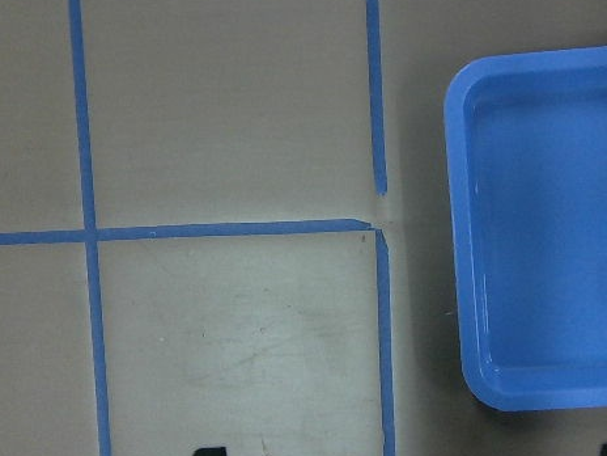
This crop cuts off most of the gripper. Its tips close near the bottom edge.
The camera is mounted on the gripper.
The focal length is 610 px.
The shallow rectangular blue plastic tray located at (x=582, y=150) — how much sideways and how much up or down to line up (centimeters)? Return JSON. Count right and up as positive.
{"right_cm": 15.2, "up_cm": 8.7}
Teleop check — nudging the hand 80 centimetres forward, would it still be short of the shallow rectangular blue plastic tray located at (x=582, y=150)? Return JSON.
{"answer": false}
